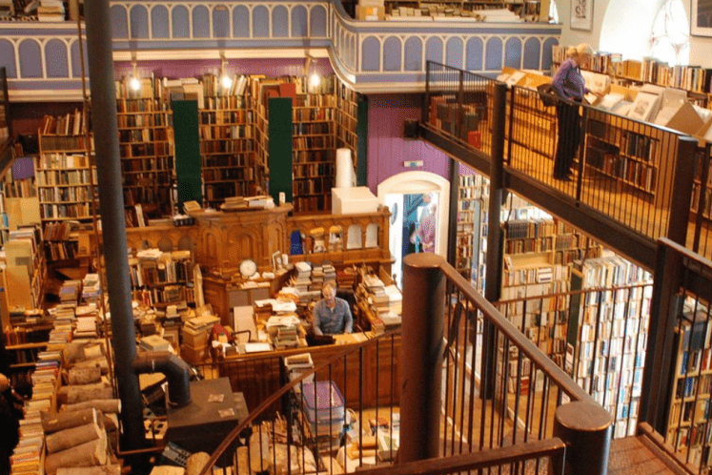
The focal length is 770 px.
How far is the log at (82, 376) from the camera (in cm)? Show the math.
Edge pixels: (67, 376), (101, 374)
Physical span ~ 32.8 cm
Span in the image = sqrt((101 - 67)**2 + (376 - 374)**2) = 34 px
Distance from the camera = focal length * physical span / span in the image = 770 * 32.8 / 34 = 742.8 cm
